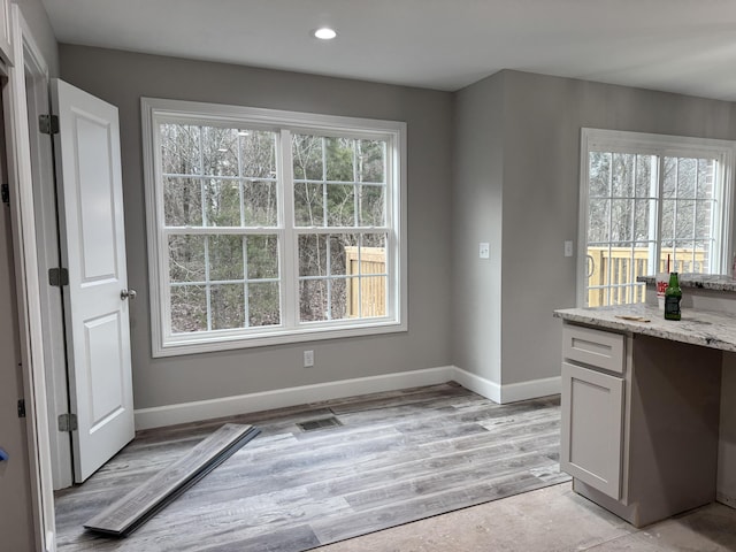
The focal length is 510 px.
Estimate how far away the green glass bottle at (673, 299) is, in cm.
225.2
